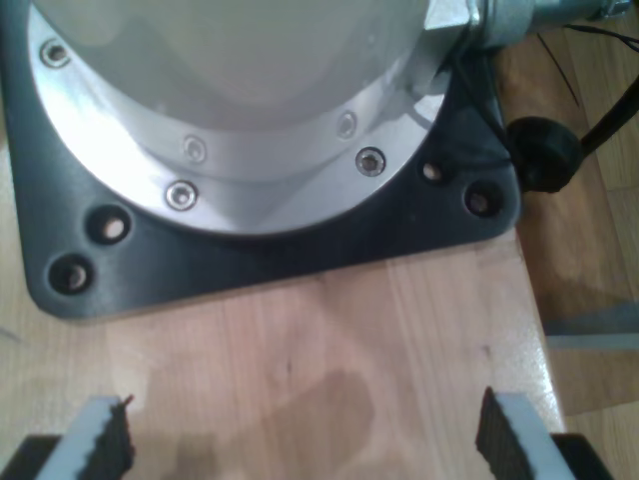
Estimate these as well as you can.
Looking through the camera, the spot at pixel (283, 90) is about 13.2cm away.
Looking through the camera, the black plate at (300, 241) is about 18.2cm away.
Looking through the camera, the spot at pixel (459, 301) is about 18.7cm away.
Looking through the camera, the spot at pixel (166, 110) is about 14.0cm away.
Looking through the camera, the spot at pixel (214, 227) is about 17.0cm away.
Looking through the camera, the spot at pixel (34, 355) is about 17.5cm away.
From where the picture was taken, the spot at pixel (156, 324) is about 17.9cm away.
